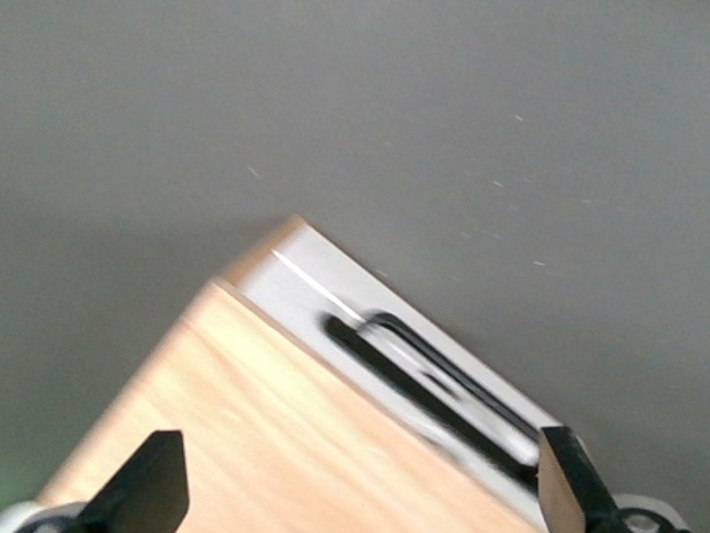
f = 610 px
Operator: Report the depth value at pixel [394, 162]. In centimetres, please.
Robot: 53.2 centimetres
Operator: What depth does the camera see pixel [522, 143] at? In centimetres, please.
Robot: 51.1 centimetres
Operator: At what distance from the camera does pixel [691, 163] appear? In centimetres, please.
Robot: 49.5 centimetres
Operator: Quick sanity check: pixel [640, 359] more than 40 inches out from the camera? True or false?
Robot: False
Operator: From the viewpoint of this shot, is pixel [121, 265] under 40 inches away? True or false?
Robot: True
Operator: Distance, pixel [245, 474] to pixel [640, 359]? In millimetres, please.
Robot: 372 millimetres
